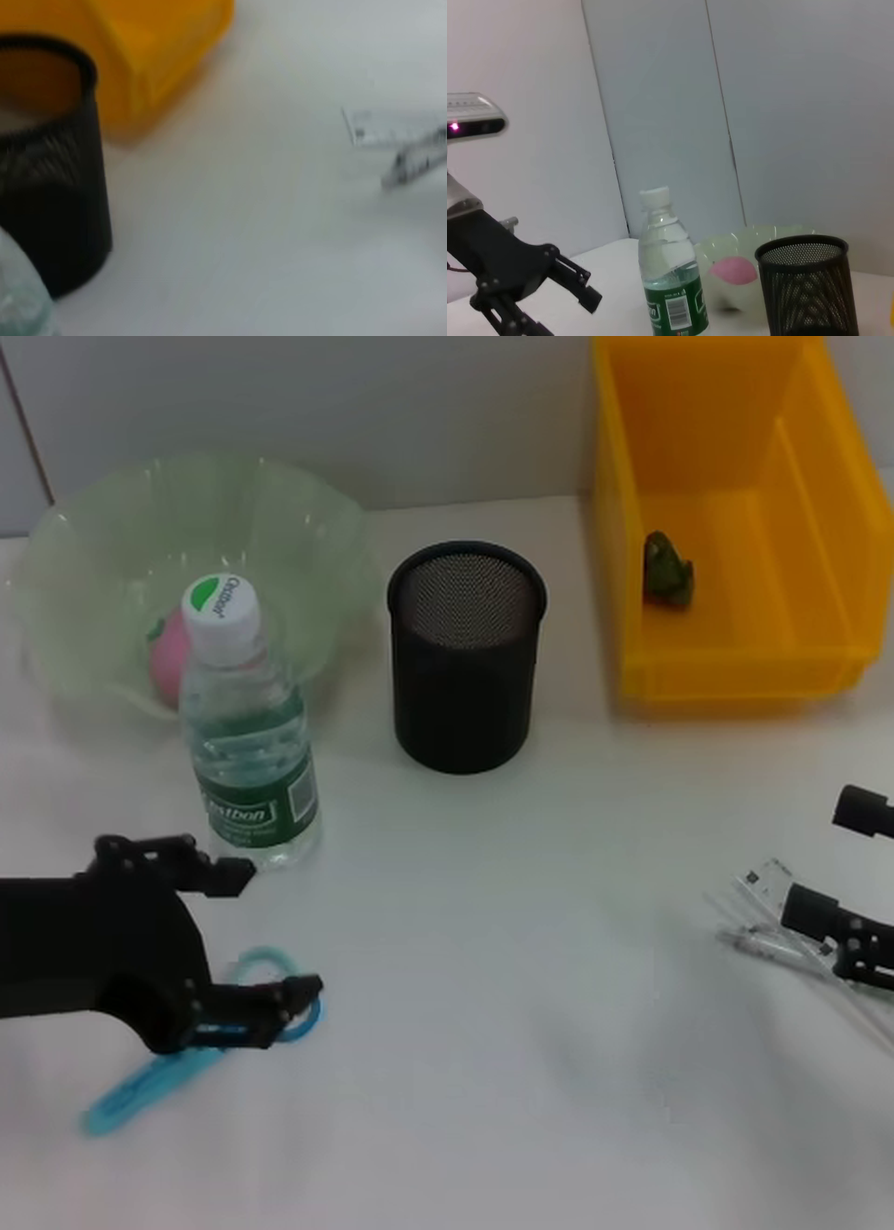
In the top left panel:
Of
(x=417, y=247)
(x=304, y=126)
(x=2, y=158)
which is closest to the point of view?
(x=2, y=158)

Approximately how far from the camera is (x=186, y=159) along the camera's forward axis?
417 millimetres

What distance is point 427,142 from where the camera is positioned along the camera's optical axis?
414mm

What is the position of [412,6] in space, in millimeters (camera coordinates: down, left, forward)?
(-126, -146, 564)

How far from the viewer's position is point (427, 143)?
1.360ft

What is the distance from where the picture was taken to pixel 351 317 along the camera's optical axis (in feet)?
1.090

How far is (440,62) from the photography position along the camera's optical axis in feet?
1.644

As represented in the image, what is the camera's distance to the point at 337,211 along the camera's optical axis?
0.386 meters

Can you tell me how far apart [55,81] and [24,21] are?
8.0 centimetres

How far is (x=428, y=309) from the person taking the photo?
337 mm

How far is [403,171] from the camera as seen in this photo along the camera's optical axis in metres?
0.401

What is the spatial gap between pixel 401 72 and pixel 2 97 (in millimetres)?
273

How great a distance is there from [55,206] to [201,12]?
0.184m

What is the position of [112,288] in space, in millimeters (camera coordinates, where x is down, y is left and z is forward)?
(58, 53, 342)

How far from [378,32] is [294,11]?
0.222ft

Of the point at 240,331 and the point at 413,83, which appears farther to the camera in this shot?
the point at 413,83

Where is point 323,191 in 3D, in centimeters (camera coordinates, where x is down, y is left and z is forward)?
(1.3, -5.5, 39.8)

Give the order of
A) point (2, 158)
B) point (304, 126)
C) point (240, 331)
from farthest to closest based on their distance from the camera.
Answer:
point (304, 126)
point (240, 331)
point (2, 158)

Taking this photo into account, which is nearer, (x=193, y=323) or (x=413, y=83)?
(x=193, y=323)

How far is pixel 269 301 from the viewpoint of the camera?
0.338 meters

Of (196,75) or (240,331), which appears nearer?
(240,331)

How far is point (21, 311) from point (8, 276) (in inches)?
0.41

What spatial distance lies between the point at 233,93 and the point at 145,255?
15.3 cm
